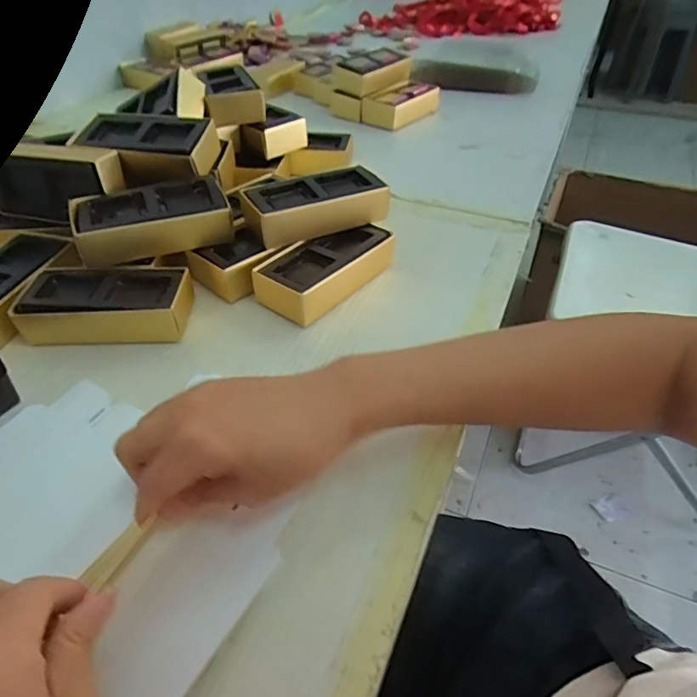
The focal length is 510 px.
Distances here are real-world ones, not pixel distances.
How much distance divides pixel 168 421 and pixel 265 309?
0.19 m

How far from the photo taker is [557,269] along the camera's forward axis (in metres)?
1.22

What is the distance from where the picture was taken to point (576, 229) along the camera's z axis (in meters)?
1.07

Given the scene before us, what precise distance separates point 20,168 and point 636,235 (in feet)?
3.50

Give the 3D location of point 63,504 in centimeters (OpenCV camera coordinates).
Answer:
(-16.0, 8.8, 28.7)

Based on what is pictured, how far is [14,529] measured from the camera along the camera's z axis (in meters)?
0.28

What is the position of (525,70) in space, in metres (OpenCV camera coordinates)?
(0.273, -0.427, 0.786)

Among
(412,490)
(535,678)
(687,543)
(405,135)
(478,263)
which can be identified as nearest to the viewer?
(412,490)

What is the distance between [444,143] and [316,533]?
0.57 m

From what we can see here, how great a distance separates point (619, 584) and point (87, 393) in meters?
1.02

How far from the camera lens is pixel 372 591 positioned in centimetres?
25.0

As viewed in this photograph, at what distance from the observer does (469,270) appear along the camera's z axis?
1.498 ft

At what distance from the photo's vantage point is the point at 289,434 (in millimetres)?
231

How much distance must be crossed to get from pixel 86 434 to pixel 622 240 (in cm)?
106.7

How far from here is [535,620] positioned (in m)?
0.38

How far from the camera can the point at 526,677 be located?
344 millimetres

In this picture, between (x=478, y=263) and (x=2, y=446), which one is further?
(x=478, y=263)

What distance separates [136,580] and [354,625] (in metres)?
0.11

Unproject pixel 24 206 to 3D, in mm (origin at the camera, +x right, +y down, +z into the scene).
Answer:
(-283, -124, 445)

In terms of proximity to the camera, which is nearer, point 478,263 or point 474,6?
point 478,263

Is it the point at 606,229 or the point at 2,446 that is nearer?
the point at 2,446

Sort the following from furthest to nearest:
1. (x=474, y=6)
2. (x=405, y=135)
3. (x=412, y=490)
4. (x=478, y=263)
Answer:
(x=474, y=6) > (x=405, y=135) > (x=478, y=263) > (x=412, y=490)

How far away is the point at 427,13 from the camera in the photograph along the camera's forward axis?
47.61 inches
